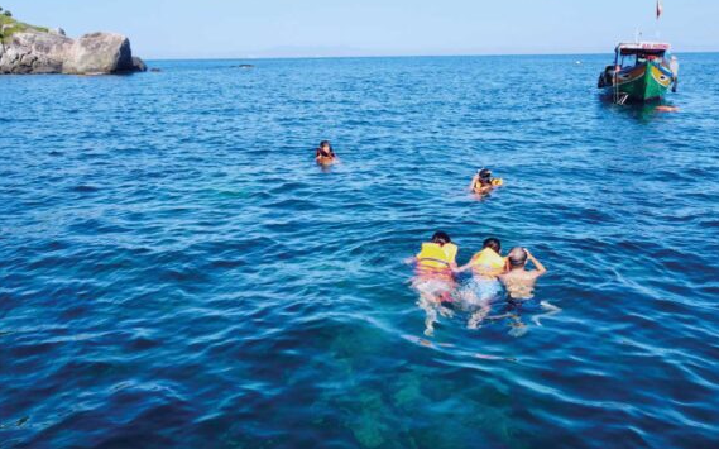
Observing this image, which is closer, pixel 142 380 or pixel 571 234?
pixel 142 380

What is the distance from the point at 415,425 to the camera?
756cm

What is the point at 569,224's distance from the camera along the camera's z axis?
1635cm

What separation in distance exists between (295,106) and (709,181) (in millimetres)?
36992

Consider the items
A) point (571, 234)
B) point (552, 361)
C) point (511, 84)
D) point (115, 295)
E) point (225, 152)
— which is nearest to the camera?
point (552, 361)

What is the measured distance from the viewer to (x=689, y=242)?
14.7m

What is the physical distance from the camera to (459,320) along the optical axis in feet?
34.4

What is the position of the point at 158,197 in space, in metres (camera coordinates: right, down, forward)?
(-7.43, -0.98, 19.34)

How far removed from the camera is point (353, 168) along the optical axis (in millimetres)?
24058

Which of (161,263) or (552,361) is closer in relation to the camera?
(552,361)

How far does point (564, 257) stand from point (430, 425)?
777cm

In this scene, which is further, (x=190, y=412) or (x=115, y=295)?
(x=115, y=295)

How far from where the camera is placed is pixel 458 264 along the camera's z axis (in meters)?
13.3

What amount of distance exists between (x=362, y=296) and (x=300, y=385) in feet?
11.2

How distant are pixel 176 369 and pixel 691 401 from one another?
8314 mm

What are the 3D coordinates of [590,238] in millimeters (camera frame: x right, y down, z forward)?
(6627, 396, 15107)

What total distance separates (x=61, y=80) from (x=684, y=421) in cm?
8655

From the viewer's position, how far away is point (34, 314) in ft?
35.9

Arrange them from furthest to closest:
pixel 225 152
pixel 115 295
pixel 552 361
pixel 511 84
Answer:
pixel 511 84, pixel 225 152, pixel 115 295, pixel 552 361

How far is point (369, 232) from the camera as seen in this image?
15747 mm

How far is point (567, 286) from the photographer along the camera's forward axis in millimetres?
12154

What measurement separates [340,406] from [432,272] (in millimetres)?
4773

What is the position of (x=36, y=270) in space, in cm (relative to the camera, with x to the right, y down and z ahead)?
(-810, 114, 1308)
